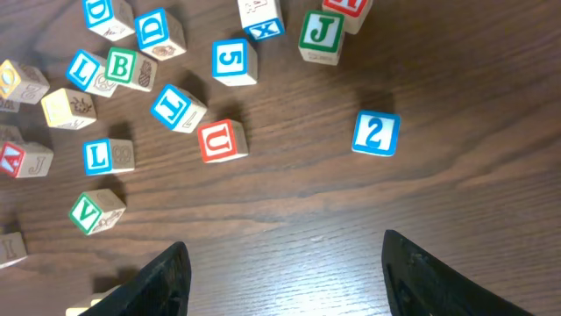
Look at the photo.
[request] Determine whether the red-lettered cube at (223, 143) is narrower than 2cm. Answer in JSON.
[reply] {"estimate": false}
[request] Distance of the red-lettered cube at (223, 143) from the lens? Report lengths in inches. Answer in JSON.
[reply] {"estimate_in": 9.1}
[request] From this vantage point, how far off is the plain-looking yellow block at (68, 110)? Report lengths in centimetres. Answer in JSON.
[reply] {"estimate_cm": 26.8}
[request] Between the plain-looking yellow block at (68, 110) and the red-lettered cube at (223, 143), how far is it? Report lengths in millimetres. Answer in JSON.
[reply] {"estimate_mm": 162}
